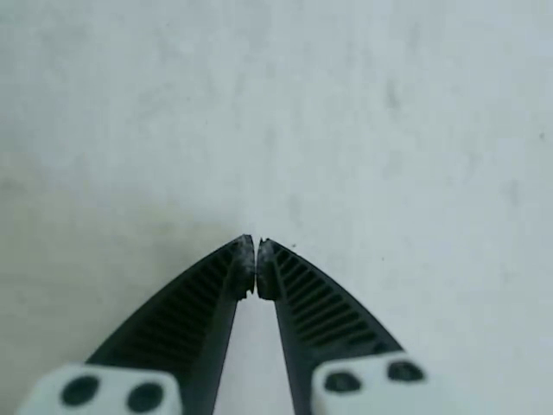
Give the depth of point [382, 15] relative to the camera.
About 6.3 inches.

Depth check: which is nearer the camera, point [213, 27] or point [123, 399]?
Point [123, 399].

Give the depth of point [361, 162] relative to the camera.
About 6.1 inches.

